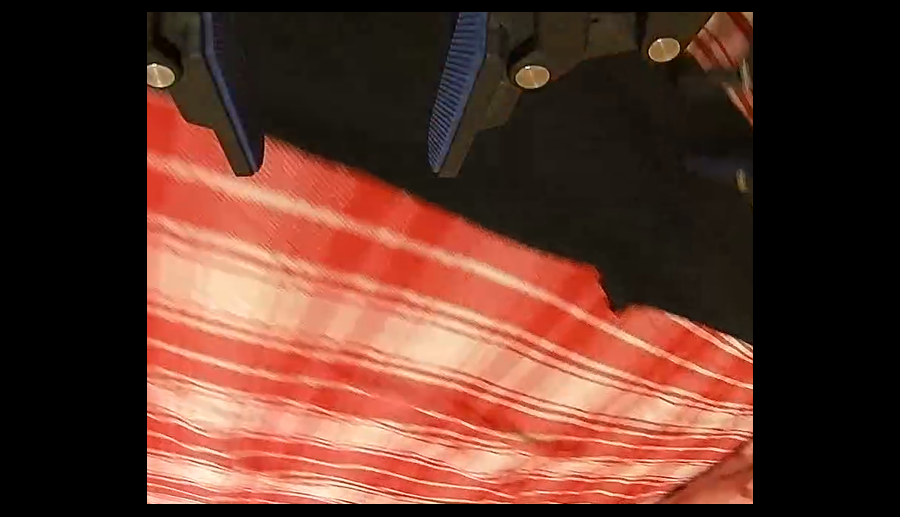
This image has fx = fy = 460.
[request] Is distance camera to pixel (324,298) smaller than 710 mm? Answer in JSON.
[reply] {"estimate": true}
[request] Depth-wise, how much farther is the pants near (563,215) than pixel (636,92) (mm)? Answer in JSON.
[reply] {"estimate_mm": 39}
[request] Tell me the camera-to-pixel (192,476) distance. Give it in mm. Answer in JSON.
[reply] {"estimate_mm": 454}
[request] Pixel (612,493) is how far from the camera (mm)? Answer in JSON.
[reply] {"estimate_mm": 703}
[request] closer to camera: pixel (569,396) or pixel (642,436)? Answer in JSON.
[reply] {"estimate": "pixel (569,396)"}
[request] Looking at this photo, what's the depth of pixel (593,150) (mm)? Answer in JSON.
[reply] {"estimate_mm": 254}
